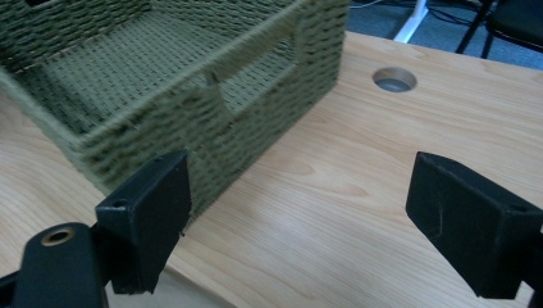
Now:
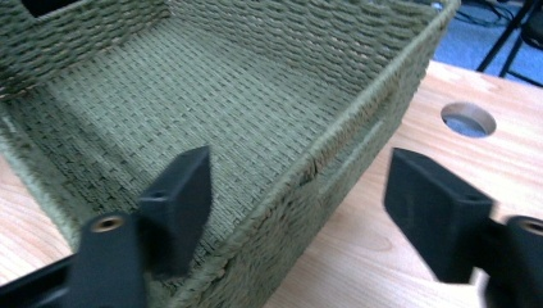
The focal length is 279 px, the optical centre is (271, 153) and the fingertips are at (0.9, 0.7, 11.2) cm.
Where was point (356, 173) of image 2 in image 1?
[285, 114]
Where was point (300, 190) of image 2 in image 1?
[202, 90]
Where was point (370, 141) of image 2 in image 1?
[286, 80]
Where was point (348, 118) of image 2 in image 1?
[240, 42]
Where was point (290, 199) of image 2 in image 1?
[192, 94]
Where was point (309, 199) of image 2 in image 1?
[214, 102]
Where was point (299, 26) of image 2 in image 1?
[249, 6]
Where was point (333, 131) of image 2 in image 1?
[226, 49]
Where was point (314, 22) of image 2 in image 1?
[260, 1]
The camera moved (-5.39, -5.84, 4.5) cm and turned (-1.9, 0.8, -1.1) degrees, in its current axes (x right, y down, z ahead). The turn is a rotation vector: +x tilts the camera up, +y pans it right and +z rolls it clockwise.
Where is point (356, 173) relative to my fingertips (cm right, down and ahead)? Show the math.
Match in image 1: (285, 114)
Lens distortion: small
With the camera's turn undone = (285, 114) rotated by (1.9, -0.8, 1.1) degrees = (282, 105)
Shift in x = 282 - 356 = -74 px
Pixels from centre = 282 - 271 = 11 px
Depth = (focal length · move right - pixels from centre · move ahead) / shift = (279 · (-5.39) - 11 · 4.5) / (-74) = (-1503.81 - 49.5) / (-74) = -1553.31 / (-74) = 21.0 cm
Right of the camera = (x - centre x) · depth / focal length = (356 - 271) · 21.0 / 279 = 6.4 cm
Down from the camera = (y - centre y) · depth / focal length = (173 - 153) · 21.0 / 279 = 1.5 cm
Offset = (right, down, depth) - fingertips = (6.4, 1.5, 21.0) - (0.9, 0.7, 11.2) = (5.5, 0.8, 9.8) cm
Between the fingers? no
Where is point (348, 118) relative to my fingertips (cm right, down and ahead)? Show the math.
Match in image 1: (240, 42)
Lens distortion: small
With the camera's turn undone = (240, 42) rotated by (1.9, -0.8, 1.1) degrees = (238, 30)
Shift in x = 238 - 348 = -110 px
Pixels from centre = 238 - 271 = -33 px
Depth = (focal length · move right - pixels from centre · move ahead) / shift = (279 · (-5.39) - (-33) · 4.5) / (-110) = (-1503.81 - (-148.5)) / (-110) = -1355.31 / (-110) = 12.3 cm
Right of the camera = (x - centre x) · depth / focal length = (348 - 271) · 12.3 / 279 = 3.4 cm
Down from the camera = (y - centre y) · depth / focal length = (118 - 153) · 12.3 / 279 = -1.5 cm
Offset = (right, down, depth) - fingertips = (3.4, -1.5, 12.3) - (0.9, 0.7, 11.2) = (2.5, -2.2, 1.1) cm
Between the fingers? no
